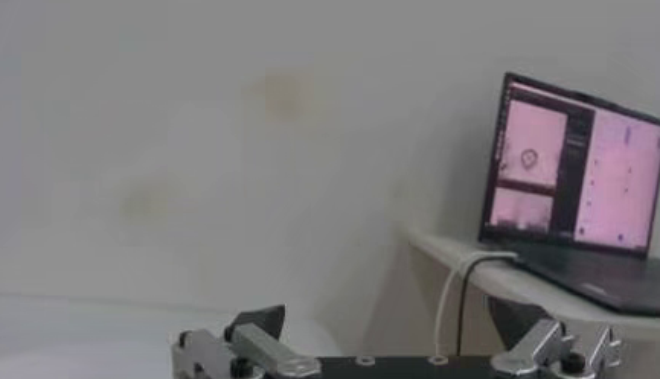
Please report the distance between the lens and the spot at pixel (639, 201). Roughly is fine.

83 centimetres

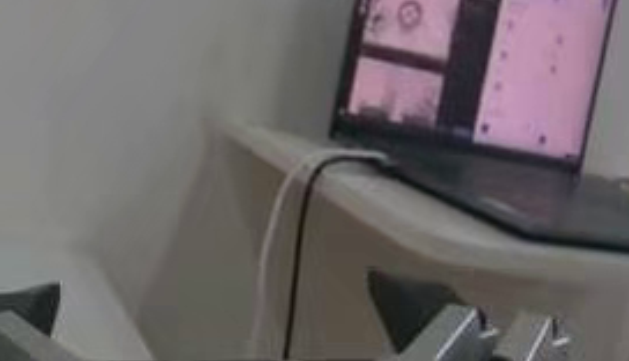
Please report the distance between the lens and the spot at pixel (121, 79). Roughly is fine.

71 centimetres

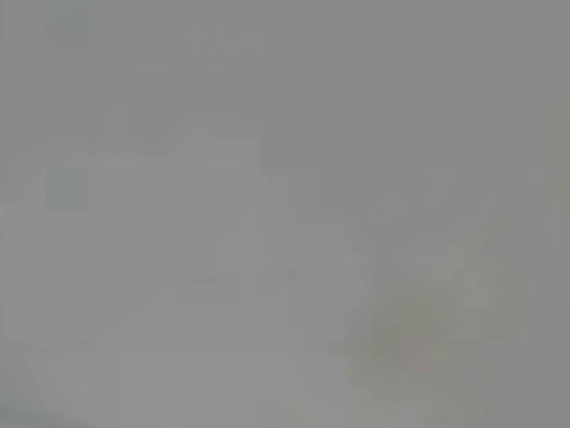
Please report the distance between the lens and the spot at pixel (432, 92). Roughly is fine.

66 centimetres

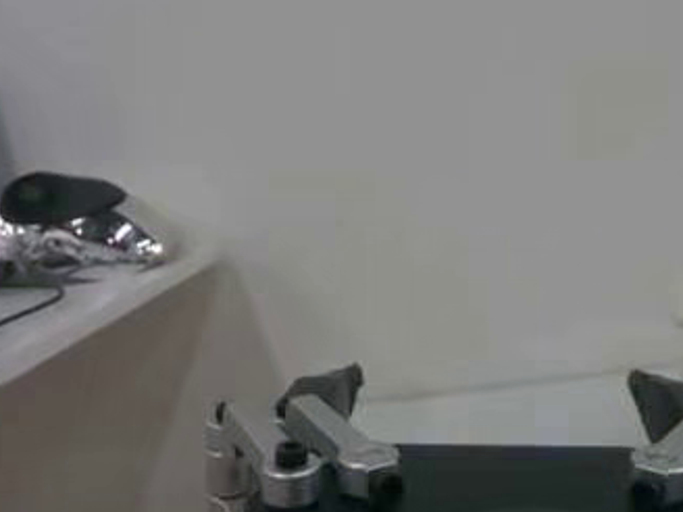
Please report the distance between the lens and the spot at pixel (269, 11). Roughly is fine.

70 centimetres

